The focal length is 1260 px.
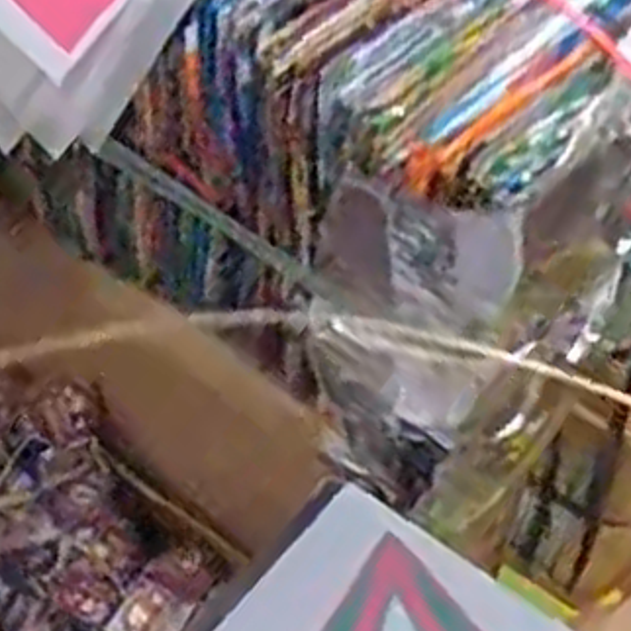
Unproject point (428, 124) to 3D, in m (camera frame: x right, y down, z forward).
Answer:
(0.066, -0.113, 0.741)

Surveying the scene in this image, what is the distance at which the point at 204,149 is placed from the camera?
901 mm

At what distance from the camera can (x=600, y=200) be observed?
31.22 inches

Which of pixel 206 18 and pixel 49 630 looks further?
pixel 49 630

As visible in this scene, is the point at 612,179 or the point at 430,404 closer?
the point at 612,179

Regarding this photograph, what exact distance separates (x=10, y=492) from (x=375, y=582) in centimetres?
51.0

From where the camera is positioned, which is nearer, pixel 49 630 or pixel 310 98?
pixel 310 98

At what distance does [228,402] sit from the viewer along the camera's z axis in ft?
4.143

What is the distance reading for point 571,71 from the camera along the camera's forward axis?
80.1cm

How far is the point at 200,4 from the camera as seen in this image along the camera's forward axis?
79.2cm

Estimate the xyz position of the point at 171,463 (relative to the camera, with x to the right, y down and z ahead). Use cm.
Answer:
(-14.4, 14.8, 126.4)

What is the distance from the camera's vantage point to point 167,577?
122.4 centimetres

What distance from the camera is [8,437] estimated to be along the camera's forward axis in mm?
1294

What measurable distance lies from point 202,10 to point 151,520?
605mm

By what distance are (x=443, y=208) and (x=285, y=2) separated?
0.169m

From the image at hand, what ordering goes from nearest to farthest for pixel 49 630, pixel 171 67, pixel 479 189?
pixel 479 189, pixel 171 67, pixel 49 630

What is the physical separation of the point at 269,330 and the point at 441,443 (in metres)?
0.173

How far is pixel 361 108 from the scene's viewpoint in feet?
2.504

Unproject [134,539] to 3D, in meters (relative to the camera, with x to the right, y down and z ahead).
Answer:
(-0.177, 0.219, 1.234)

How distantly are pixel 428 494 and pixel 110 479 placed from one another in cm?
40.4

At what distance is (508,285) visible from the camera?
0.791 m

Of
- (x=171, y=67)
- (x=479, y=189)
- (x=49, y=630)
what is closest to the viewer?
(x=479, y=189)

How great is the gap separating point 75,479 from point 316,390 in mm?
373
